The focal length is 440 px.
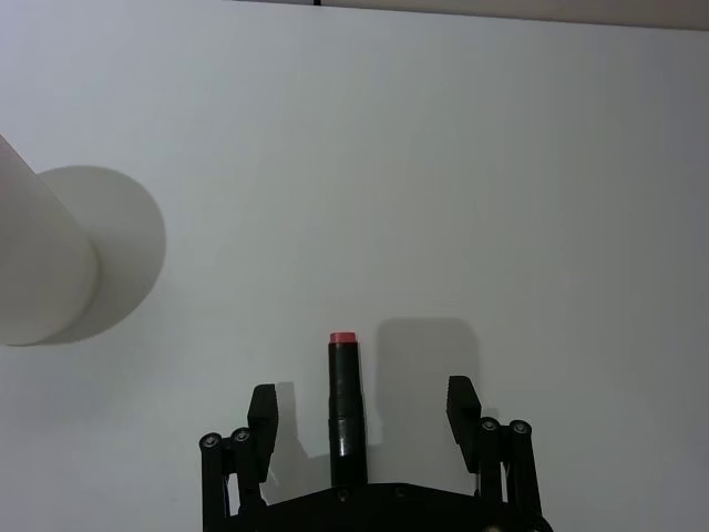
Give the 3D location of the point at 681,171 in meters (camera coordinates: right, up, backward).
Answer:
(0.209, 0.061, -0.274)

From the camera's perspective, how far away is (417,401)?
0.211m

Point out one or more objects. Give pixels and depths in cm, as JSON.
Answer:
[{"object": "pen", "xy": [346, 400], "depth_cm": 19.3}]

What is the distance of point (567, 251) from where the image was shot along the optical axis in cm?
24.7

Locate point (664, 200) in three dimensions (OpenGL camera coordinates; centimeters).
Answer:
(19.2, 4.1, -26.6)

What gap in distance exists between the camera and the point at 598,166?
0.268 meters

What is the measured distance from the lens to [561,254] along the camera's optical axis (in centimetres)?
24.6

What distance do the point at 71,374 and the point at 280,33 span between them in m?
0.228

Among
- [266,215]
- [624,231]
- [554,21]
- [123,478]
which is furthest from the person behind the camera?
[554,21]

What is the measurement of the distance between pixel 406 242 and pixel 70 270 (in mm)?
159

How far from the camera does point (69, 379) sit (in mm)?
199

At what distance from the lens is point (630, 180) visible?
0.877 ft

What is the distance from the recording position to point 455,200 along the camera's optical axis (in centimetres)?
24.9

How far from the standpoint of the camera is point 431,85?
0.274 metres

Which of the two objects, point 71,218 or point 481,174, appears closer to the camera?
point 71,218

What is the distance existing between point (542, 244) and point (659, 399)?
0.328ft

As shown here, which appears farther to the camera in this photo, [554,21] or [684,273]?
[554,21]

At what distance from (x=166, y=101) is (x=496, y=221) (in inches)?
7.98
